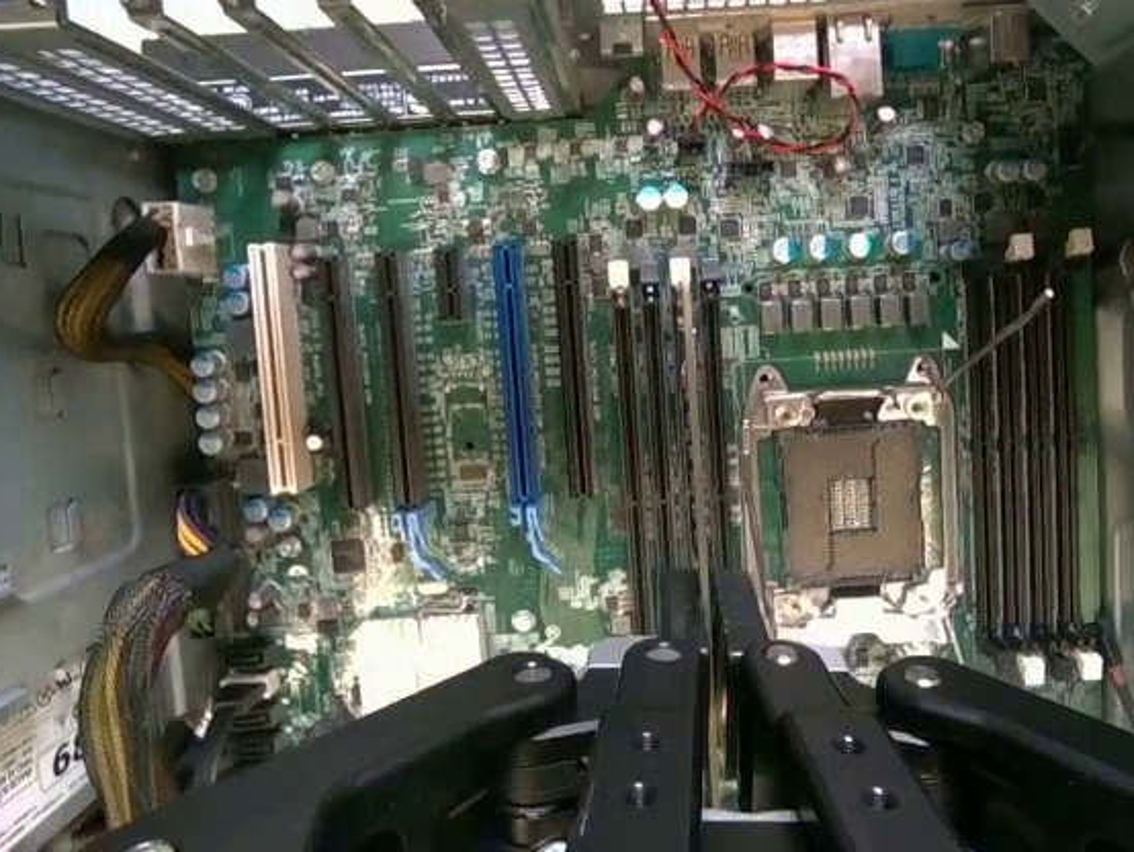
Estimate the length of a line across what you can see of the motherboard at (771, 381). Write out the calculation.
Real size: about 32.1 cm
Opposite edges: (198, 414), (1093, 363)
Size in pixels = sqrt((1093 - 198)^2 + (414 - 363)^2) = 896 px
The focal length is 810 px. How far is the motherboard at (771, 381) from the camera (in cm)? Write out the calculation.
Depth = focal length * real size / size in pixels = 810 * 32.1 / 896 = 29.0 cm
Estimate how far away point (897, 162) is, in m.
0.286
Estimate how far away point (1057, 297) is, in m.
0.286
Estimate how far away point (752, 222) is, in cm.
28.7
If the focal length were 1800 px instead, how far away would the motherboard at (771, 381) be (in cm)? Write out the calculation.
Depth = focal length * real size / size in pixels = 1800 * 32.1 / 896 = 64.5 cm
